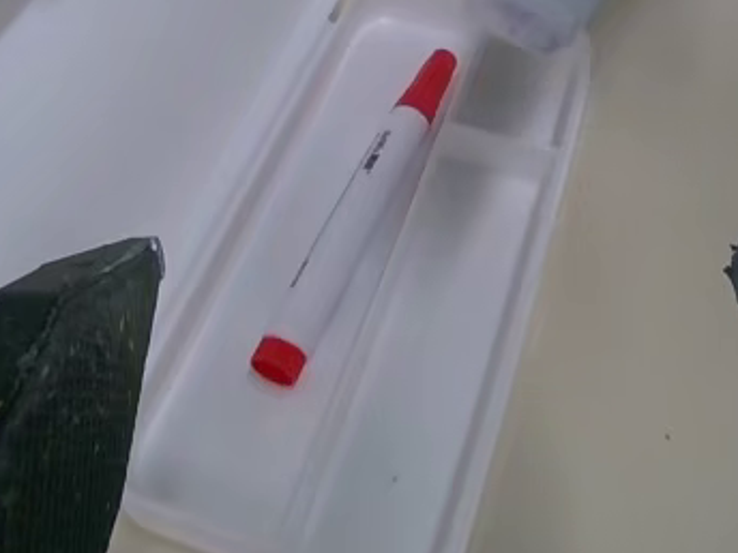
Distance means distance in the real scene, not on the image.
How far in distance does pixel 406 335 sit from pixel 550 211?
6.0cm

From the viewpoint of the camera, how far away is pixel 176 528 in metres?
0.209

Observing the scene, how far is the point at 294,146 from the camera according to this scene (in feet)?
0.876

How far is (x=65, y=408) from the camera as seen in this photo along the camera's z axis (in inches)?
2.91

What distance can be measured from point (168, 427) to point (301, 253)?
6.1 centimetres

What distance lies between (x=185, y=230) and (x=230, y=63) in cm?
5.2

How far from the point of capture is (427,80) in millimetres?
274

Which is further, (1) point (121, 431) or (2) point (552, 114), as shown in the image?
(2) point (552, 114)

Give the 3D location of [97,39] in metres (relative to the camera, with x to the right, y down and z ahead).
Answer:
(-0.066, -0.058, 0.202)

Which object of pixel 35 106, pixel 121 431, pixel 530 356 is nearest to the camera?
pixel 121 431

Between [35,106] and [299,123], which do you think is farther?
[299,123]

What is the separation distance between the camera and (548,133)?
0.271 meters

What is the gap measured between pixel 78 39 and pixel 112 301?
0.131m

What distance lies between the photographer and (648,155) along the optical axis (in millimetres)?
265

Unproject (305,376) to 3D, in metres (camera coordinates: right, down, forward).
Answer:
(-0.017, 0.026, 0.229)

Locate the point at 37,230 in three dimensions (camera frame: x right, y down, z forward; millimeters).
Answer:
(-75, -11, 192)

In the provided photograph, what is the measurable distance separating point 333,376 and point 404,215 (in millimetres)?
55

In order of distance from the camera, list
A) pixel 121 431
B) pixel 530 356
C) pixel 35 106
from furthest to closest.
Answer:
1. pixel 530 356
2. pixel 35 106
3. pixel 121 431

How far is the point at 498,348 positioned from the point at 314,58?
11.8 cm

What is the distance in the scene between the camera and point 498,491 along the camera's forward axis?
0.214 metres

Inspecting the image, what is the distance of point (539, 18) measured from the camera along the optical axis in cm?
22.3

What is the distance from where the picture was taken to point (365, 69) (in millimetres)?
287

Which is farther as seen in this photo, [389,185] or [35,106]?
[389,185]
